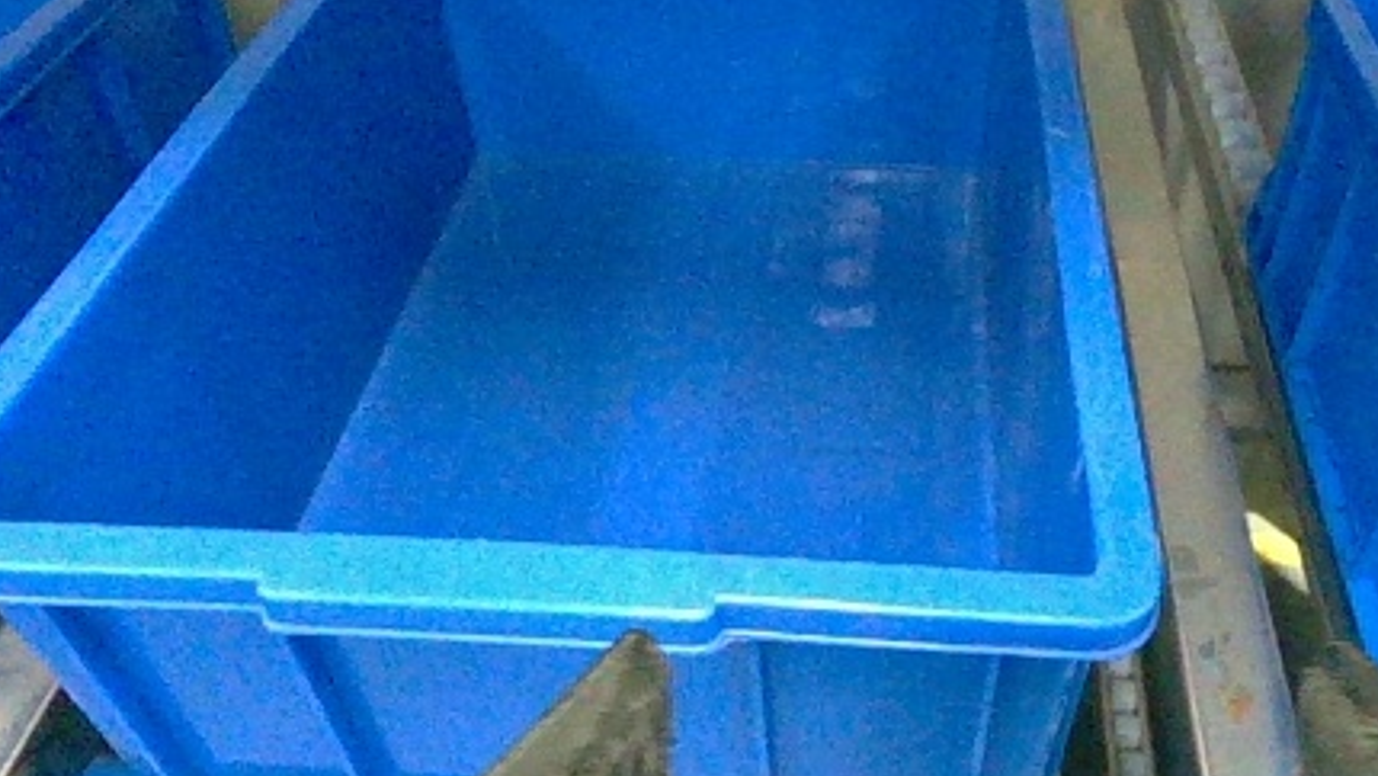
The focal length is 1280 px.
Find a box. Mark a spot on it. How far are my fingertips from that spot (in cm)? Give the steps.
Where the fingertips would meet: pixel (969, 663), depth ≈ 10.2 cm
Box: pixel (703, 379), depth ≈ 62.8 cm
Forward = object depth - fingertip depth = 62.8 - 10.2 = 52.6 cm
Right of the fingertips ≈ -8.4 cm
Down from the fingertips ≈ -2.8 cm
Straight-line distance = sqrt(forward^2 + right^2 + down^2) = sqrt(52.6^2 + (-8.4)^2 + (-2.8)^2) = 53.3 cm
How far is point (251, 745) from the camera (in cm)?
41.3
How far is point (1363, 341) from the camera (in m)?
0.541
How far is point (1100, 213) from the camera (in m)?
0.480
